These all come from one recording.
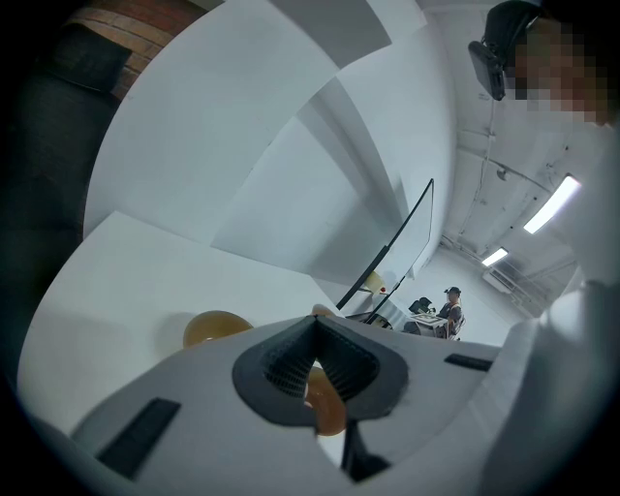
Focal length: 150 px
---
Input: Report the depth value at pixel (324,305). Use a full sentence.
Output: The distance between the lens and pixel (324,305) is 55.5 centimetres.
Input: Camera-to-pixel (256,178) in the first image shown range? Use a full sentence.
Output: The z-distance from the camera to pixel (256,178) in the first image shown is 53.2 centimetres.
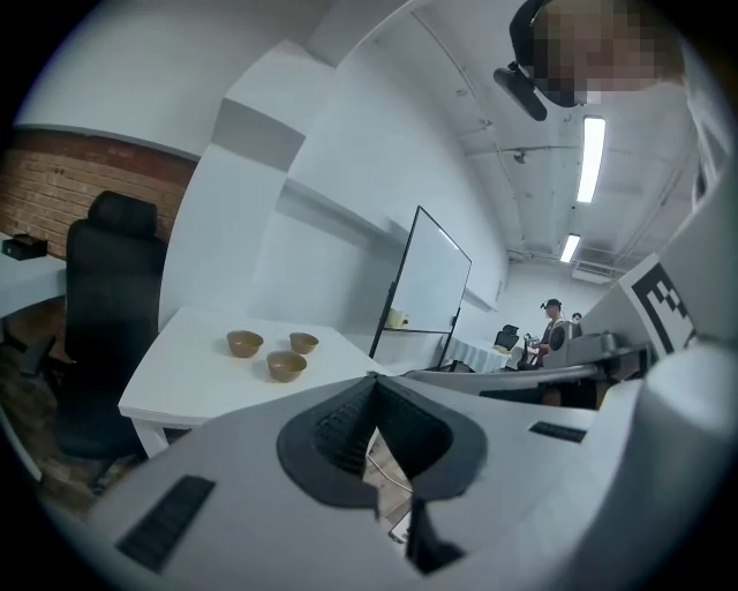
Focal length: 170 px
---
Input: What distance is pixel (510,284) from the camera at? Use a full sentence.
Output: Pixel (510,284) sits 405.1 centimetres from the camera.
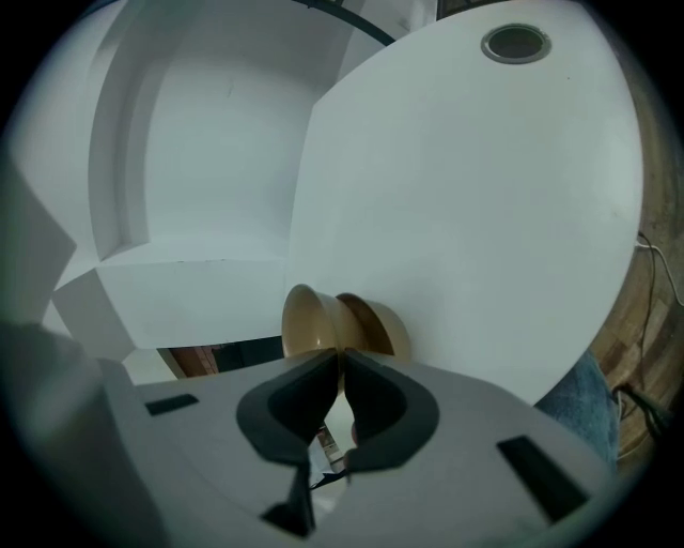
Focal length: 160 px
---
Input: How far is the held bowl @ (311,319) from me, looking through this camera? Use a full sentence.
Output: The distance between the lens and the held bowl @ (311,319) is 16.6 centimetres.
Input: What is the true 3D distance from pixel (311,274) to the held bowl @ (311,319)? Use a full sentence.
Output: Pixel (311,274) and the held bowl @ (311,319) are 19.8 centimetres apart.
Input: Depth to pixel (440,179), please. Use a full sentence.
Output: Pixel (440,179) appears at a camera distance of 11.2 centimetres.
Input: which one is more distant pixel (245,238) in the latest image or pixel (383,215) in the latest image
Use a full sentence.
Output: Depth comparison of pixel (245,238) in the latest image and pixel (383,215) in the latest image: the farther is pixel (245,238) in the latest image.
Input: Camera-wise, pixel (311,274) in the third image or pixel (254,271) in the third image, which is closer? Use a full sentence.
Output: Checking pixel (311,274) in the third image against pixel (254,271) in the third image, the one with less depth is pixel (311,274) in the third image.
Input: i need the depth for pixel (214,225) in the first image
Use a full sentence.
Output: The distance between the lens and pixel (214,225) in the first image is 37.2 centimetres.
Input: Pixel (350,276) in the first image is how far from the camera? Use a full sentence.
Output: Seen from the camera, pixel (350,276) in the first image lies at a depth of 143.7 centimetres.
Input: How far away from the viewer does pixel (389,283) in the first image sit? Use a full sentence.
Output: The distance from the camera to pixel (389,283) in the first image is 131.1 centimetres.
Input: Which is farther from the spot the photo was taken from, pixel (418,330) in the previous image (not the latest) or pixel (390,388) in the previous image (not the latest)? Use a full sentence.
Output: Seen from the camera, of pixel (418,330) in the previous image (not the latest) and pixel (390,388) in the previous image (not the latest) the further one is pixel (418,330) in the previous image (not the latest).
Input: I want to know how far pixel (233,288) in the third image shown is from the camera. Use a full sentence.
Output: Pixel (233,288) in the third image shown has a depth from the camera of 48.8 centimetres.
